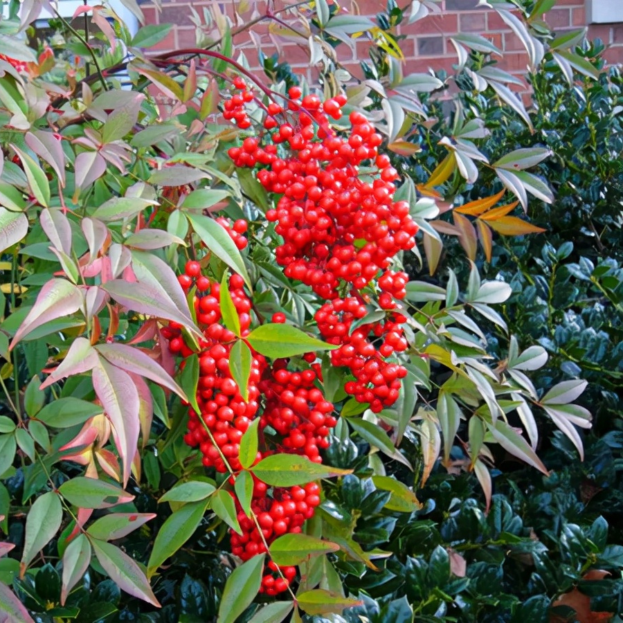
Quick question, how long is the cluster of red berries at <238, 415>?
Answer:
The estimate for the length of the cluster of red berries at <238, 415> is 23.8 cm.
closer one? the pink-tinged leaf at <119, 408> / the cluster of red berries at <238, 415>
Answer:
Comparing how far the pink-tinged leaf at <119, 408> and the cluster of red berries at <238, 415> are from the camera, the nearer is the pink-tinged leaf.
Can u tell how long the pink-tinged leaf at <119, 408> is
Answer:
Based on the photo, the length of the pink-tinged leaf at <119, 408> is estimated at 6.7 cm.
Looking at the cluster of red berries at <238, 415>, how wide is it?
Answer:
The cluster of red berries at <238, 415> measures 9.4 cm across.
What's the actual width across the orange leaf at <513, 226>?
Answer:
A grasp on the orange leaf at <513, 226> requires a jaw opening of about 1.5 cm.
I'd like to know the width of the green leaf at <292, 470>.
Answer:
The true width of the green leaf at <292, 470> is 1.9 cm.
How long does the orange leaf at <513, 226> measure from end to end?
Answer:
In the real world, the longest dimension of the orange leaf at <513, 226> is about 4.6 cm.
